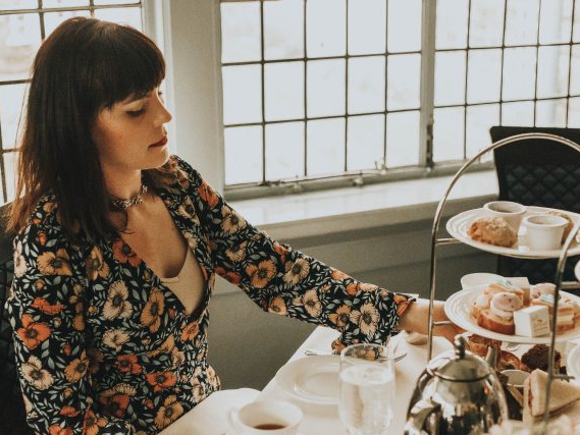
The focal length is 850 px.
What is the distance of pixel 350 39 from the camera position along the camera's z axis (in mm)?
2939

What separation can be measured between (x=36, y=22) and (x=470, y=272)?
5.72ft

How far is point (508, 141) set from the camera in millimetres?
1320

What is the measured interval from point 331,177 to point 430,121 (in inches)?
17.2

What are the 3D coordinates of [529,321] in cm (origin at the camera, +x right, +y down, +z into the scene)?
(38, 16, 133)

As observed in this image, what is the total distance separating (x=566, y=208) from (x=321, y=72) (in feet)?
3.06

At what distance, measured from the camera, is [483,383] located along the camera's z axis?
3.70 feet

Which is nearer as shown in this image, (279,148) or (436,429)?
(436,429)

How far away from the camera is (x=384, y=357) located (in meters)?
1.25

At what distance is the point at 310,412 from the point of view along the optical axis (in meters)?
1.53

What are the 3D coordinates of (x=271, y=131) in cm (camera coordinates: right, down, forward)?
(-6, -29, 289)

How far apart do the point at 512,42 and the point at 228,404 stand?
2139 mm

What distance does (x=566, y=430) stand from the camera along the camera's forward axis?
907 millimetres

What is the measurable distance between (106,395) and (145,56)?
0.69m

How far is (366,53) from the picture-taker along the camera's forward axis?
2974 millimetres

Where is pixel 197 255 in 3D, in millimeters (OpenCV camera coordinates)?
(-204, 83, 1862)

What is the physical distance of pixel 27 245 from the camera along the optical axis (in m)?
1.58

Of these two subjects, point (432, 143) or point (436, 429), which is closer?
point (436, 429)

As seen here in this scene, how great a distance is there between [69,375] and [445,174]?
200 centimetres

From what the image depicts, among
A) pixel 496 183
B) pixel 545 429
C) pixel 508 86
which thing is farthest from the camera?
pixel 508 86

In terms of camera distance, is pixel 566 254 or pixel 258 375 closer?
pixel 566 254

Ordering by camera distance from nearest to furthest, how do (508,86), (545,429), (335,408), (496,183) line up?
(545,429) < (335,408) < (496,183) < (508,86)

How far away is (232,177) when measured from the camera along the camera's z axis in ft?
9.44
